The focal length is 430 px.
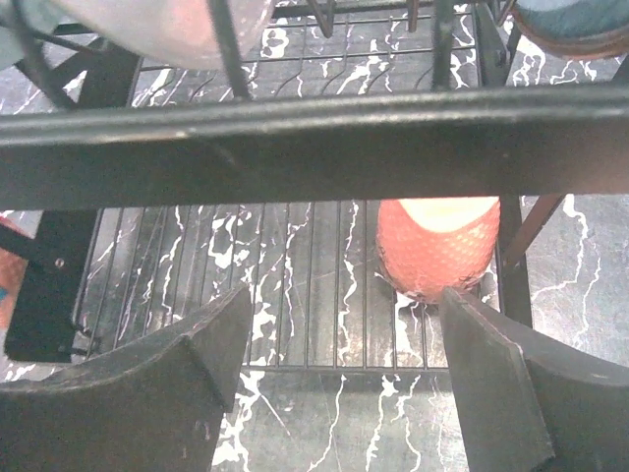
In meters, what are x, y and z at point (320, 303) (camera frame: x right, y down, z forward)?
(0.005, 0.046, 0.291)

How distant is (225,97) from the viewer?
0.374 meters

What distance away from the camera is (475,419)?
10.4cm

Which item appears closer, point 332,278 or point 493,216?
point 493,216

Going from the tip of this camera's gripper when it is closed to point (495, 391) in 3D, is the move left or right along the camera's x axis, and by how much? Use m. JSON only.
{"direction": "right", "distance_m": 0.035}

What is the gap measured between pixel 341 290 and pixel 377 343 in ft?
0.142

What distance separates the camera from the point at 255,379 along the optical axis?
28.0 cm

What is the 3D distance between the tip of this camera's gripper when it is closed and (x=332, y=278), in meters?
0.148

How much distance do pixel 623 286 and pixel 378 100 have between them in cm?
29.2

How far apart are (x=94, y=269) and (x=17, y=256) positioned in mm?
63

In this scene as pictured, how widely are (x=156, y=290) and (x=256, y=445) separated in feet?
0.425

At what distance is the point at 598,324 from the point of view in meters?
0.253

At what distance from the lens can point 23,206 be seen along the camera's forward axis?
6.6cm

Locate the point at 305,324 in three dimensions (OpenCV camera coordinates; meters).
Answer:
(-0.006, 0.060, 0.287)

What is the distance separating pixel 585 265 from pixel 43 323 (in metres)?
0.344

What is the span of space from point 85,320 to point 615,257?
1.219 feet

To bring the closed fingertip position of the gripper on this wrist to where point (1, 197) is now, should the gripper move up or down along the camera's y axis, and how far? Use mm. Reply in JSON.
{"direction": "up", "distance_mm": 25}

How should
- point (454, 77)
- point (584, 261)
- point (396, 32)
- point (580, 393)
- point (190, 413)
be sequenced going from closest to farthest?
1. point (580, 393)
2. point (190, 413)
3. point (584, 261)
4. point (454, 77)
5. point (396, 32)

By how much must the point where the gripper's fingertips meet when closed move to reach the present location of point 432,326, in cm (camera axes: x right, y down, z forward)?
(7.2, 4.0, 12.3)

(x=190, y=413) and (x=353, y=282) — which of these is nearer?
(x=190, y=413)

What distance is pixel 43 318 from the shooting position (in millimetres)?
269

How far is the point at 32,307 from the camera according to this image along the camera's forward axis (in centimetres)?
26.2

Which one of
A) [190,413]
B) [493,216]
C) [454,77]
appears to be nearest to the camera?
[190,413]

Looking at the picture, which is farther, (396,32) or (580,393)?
(396,32)

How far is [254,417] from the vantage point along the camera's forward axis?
0.272m

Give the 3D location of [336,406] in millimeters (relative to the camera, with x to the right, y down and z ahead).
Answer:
(14, 107, 265)

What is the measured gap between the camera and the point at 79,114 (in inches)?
2.09
